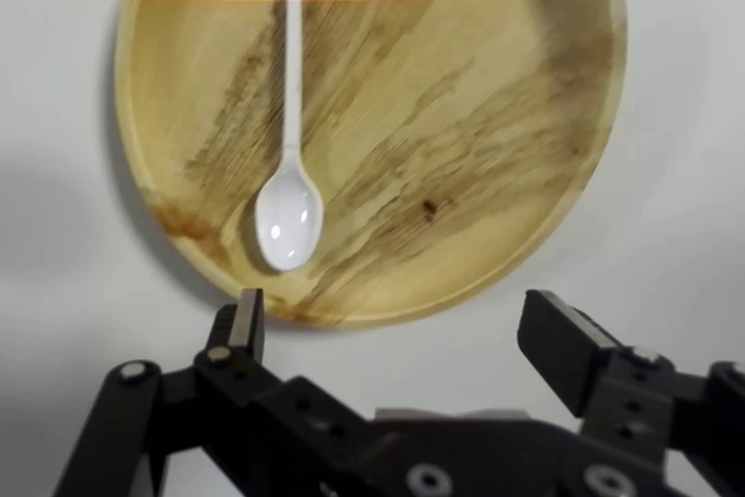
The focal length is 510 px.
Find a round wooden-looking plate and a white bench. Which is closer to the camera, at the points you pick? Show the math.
Round wooden-looking plate: pixel (469, 131), depth ≈ 28.0 cm
White bench: pixel (393, 366), depth ≈ 37.3 cm
Comparison: 28.0 < 37.3
Closer to the camera: round wooden-looking plate
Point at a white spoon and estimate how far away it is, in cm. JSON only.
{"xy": [290, 214], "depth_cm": 29.1}
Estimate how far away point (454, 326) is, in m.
0.366
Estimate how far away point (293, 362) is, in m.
0.365
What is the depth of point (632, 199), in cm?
34.5
